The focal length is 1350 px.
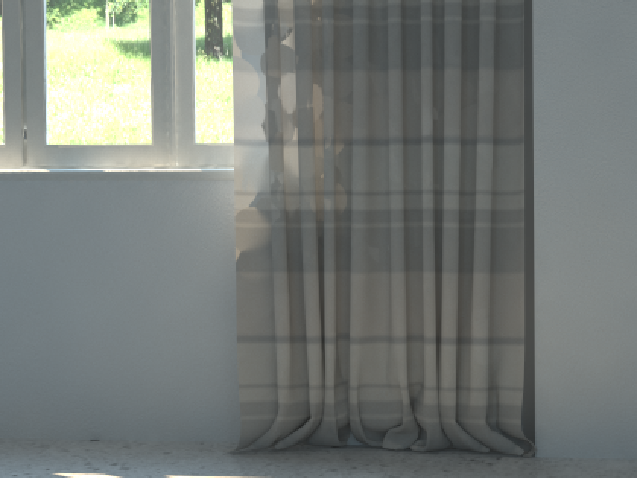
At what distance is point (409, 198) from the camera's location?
14.4ft

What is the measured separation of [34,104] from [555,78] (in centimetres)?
184

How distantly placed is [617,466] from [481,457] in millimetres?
444

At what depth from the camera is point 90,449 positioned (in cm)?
463

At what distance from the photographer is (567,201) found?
4.22 meters

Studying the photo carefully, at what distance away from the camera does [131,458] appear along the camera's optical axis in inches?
177

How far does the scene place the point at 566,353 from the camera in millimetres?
4260

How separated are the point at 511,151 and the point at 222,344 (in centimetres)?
118

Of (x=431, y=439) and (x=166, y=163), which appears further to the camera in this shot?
(x=166, y=163)

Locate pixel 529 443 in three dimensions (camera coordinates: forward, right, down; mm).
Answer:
(4346, 683, 661)

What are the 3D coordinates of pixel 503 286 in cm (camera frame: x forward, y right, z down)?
(433, 60, 16)

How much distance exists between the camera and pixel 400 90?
170 inches

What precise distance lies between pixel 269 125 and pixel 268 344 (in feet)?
2.36

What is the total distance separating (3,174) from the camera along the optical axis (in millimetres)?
4760

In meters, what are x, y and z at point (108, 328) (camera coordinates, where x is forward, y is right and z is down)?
(4.73, -0.70, 0.30)

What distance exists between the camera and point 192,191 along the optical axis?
462 centimetres

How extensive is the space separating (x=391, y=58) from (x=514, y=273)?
0.80 m

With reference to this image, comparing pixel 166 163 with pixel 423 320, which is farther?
pixel 166 163

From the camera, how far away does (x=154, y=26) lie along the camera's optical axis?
471cm

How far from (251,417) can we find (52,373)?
2.52 ft
